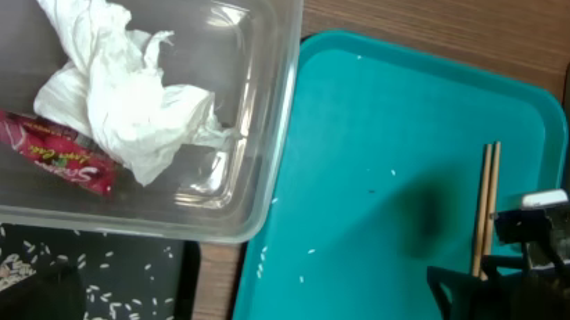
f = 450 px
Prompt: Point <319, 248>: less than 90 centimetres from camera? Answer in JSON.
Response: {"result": true}

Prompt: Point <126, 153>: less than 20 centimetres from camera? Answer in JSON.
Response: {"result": false}

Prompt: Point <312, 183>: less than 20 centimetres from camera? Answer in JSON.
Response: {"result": false}

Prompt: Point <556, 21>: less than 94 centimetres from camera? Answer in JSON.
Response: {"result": true}

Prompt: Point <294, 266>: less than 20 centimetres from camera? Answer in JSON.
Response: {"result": false}

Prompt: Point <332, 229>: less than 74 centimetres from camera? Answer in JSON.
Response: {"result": true}

